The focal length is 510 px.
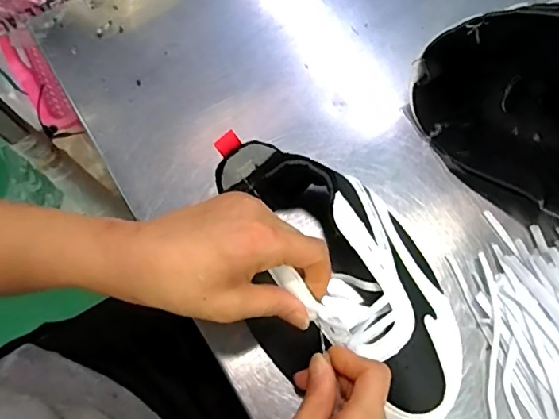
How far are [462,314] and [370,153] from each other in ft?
0.485

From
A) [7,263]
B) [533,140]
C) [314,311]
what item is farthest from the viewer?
[533,140]

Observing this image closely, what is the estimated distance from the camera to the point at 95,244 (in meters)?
0.290

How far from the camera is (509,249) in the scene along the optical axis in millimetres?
385

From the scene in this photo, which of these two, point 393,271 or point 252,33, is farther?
point 252,33

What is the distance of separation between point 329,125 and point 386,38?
0.109 metres

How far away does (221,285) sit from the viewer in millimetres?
289

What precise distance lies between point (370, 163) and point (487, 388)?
192 millimetres

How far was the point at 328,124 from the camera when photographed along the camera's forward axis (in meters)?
0.434

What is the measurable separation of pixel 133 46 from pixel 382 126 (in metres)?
0.240

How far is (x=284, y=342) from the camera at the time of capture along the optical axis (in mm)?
375

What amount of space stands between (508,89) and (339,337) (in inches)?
9.33

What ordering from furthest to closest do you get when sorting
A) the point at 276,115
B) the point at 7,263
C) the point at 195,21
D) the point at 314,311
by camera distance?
the point at 195,21 → the point at 276,115 → the point at 314,311 → the point at 7,263

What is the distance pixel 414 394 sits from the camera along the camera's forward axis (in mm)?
330

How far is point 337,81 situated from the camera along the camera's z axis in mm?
447

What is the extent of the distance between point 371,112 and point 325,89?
45 mm

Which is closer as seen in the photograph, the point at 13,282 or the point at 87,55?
the point at 13,282

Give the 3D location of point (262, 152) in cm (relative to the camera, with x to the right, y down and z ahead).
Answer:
(-1.1, -3.9, 35.0)

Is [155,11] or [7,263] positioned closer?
[7,263]

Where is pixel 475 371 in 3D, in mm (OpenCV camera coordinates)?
(141, 117, 358)

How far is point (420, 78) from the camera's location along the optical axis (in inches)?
16.21

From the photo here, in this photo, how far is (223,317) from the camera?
11.80 inches

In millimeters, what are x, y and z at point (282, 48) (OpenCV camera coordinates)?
(3, -146, 462)
